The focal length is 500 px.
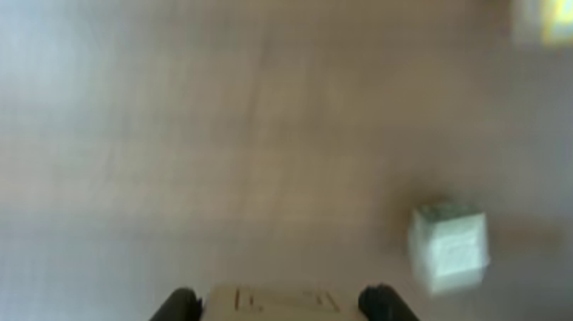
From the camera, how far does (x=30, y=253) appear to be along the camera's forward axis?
0.925 feet

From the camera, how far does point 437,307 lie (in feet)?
0.98

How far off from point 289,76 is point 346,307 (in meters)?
0.19

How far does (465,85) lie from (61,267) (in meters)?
0.25

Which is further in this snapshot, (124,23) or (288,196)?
(288,196)

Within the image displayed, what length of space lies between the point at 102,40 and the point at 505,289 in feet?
0.88

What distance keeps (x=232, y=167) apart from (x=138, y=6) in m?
0.10

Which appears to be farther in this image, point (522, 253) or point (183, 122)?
point (522, 253)

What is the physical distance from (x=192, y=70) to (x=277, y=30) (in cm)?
5.0

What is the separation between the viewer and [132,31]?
0.26m

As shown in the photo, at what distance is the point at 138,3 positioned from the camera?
25.7 cm

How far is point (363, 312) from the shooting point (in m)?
0.09

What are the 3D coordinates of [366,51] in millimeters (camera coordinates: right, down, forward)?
(43, -59, 268)

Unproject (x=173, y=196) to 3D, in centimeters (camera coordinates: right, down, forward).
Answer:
(-6.2, 2.0, 27.9)

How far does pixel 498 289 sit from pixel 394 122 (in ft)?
0.39

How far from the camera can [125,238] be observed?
283 mm

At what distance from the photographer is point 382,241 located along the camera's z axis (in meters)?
0.29

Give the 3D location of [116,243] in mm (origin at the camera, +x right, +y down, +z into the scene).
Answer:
(-95, 46, 283)

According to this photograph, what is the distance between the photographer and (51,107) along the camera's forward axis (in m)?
0.27

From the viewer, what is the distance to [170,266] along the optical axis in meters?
0.29

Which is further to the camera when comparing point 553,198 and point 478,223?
point 553,198
